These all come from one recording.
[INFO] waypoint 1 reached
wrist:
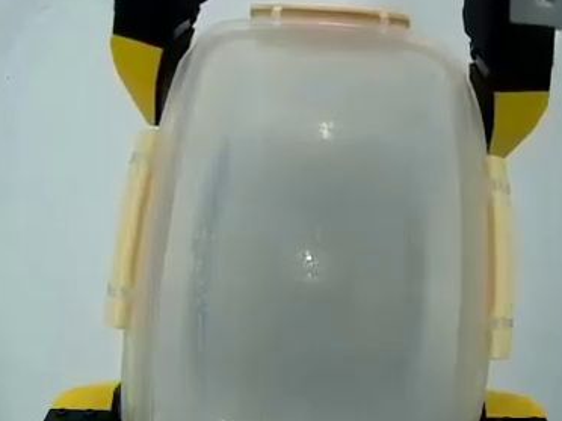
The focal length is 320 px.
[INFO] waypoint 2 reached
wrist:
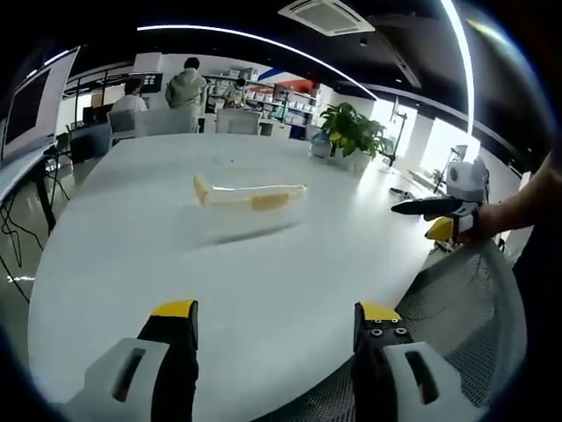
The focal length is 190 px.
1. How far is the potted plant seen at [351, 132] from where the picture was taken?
roughly 748 millimetres
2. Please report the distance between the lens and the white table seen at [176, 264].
roughly 211 millimetres
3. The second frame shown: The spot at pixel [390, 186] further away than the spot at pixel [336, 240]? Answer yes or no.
yes
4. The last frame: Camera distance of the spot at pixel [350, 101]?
roughly 5775 millimetres
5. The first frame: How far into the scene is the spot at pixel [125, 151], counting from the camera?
roughly 181 millimetres
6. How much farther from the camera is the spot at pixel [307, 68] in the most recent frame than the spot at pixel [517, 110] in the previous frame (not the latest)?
4798 millimetres
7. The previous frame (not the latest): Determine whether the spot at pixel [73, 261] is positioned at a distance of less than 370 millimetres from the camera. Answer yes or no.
yes
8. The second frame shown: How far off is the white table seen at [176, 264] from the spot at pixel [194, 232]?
roughly 70 millimetres
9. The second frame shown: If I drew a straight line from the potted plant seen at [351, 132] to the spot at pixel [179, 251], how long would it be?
roughly 831 millimetres
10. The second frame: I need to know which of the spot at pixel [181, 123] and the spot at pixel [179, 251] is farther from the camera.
the spot at pixel [181, 123]
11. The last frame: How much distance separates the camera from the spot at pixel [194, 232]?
roughly 270 millimetres
